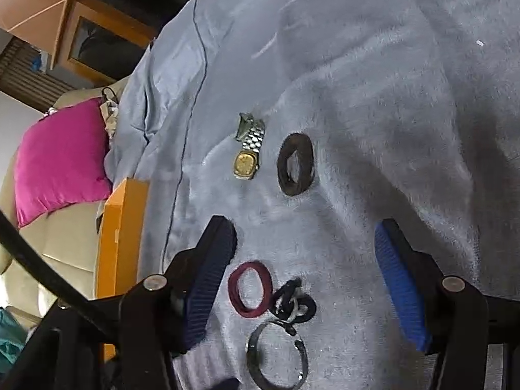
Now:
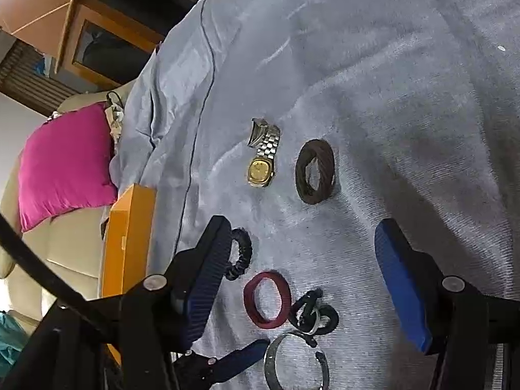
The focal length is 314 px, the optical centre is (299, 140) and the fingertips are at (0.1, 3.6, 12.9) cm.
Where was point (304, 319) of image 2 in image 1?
[283, 307]
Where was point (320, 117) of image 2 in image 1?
[302, 110]
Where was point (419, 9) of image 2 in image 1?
[400, 3]
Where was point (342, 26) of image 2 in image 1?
[328, 21]
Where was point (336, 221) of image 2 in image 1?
[315, 213]
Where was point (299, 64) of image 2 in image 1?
[285, 59]
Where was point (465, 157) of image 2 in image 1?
[438, 150]
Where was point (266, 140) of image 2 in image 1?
[252, 134]
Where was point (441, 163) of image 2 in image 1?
[415, 155]
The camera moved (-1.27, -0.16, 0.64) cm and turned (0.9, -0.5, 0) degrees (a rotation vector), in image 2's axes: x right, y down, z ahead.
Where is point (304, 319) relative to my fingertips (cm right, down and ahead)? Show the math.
In image 1: (283, 307)
Lens distortion: too large to triangulate
Depth ≈ 19.9 cm
Right of the camera ≈ 0.4 cm
Down from the camera ≈ 12.8 cm
From the fingertips = (right, down, depth) − fingertips = (0.4, 12.8, 19.9) − (0.1, 3.6, 12.9) = (0.3, 9.2, 7.0) cm
Would closing now pinch that exact spot? no
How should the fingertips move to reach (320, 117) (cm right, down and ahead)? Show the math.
In image 1: (302, 110)
Lens distortion: small
Corrected for the turn = (302, 110) rotated by (-0.9, 0.5, 0) degrees = (305, 115)
Shift in x = 305 − 320 = -15 px
Pixels from centre = 305 − 299 = 6 px
Depth = (focal length × move right − pixels from centre × move ahead) / shift = (314 × (-1.27) − 6 × 0.64) / (-15) = (-398.78 − 3.84) / (-15) = -402.62 / (-15) = 26.8 cm
Right of the camera = (x − centre x) × depth / focal length = (320 − 299) × 26.8 / 314 = 1.8 cm
Down from the camera = (y − centre y) × depth / focal length = (117 − 140) × 26.8 / 314 = -2.0 cm
From the fingertips = (right, down, depth) − fingertips = (1.8, -2.0, 26.8) − (0.1, 3.6, 12.9) = (1.7, -5.6, 13.9) cm
Would closing now pinch that exact spot? no
